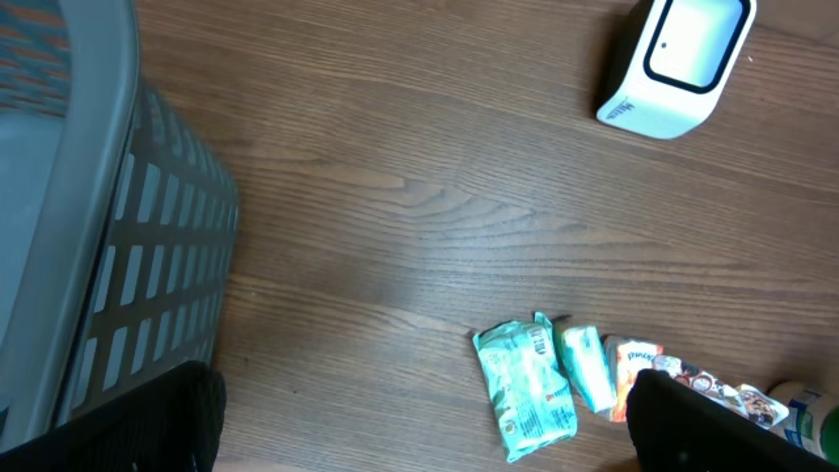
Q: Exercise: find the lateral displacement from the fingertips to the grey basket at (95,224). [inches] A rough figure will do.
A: Roughly 4 inches to the left.
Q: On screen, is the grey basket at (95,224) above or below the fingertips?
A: In the image, the grey basket at (95,224) is above the fingertips.
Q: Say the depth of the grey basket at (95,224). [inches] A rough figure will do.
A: Its depth is about 5 inches.
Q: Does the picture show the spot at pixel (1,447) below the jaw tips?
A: Yes.
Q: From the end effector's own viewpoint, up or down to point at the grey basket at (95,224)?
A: It's up.
